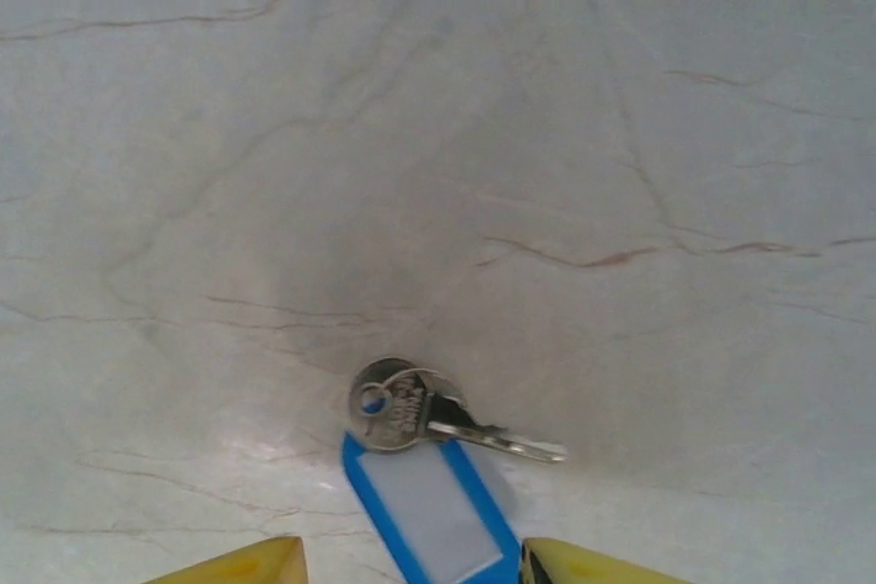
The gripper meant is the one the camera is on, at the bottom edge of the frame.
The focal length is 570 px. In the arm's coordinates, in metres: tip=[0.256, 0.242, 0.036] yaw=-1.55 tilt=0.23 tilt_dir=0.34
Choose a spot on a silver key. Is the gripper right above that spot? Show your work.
Silver key: pixel (407, 411)
Spot straight below the gripper: (417, 519)
Error right in the picture ≈ -0.002 m
Error up in the picture ≈ 0.019 m
Picture right, in the arm's axes = (cos(yaw), sin(yaw)) = (cos(-1.55), sin(-1.55)) = (0.021, -1.000)
Picture up, in the arm's axes = (-sin(yaw), cos(yaw)) = (1.000, 0.021)
Move = error right × picture right + error up × picture up = -0.002 × (0.021, -1.000) + 0.019 × (1.000, 0.021) = (0.019, 0.002) m
Target = tip + move = (0.256, 0.242) + (0.019, 0.002) = (0.275, 0.244) m
Distance to move = √(0.019² + 0.002²) = 0.019 m
Lined up (within 0.02 m)? 0.019 < 0.02, so yes
